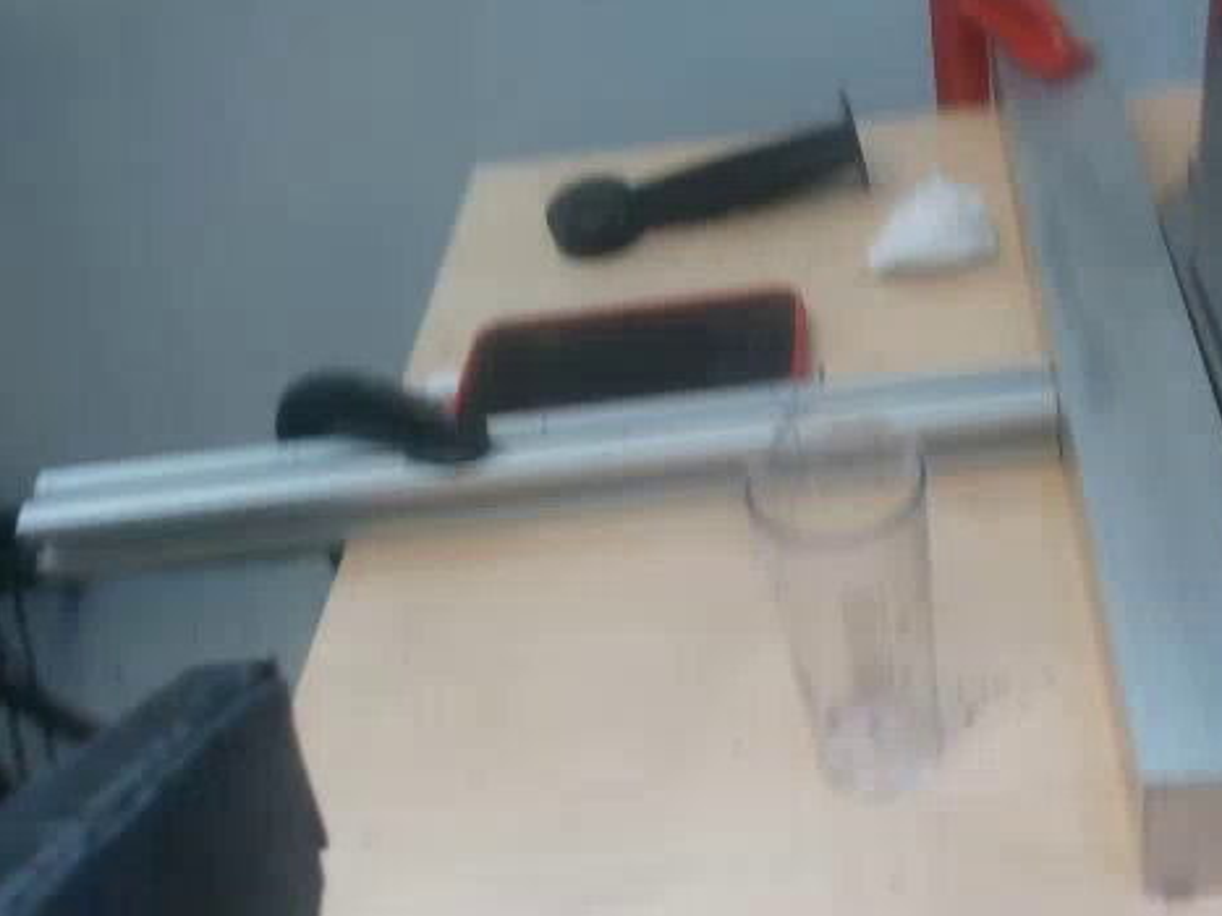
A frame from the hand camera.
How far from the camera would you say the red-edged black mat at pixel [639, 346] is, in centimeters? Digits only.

66.9

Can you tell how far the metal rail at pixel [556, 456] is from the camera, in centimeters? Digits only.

60.3

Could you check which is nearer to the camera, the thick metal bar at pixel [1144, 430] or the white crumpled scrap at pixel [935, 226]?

thick metal bar

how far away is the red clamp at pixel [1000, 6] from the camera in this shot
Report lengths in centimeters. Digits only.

73.1

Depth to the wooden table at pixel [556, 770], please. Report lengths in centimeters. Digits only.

51.8

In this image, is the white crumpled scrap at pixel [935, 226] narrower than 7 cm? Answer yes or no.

yes

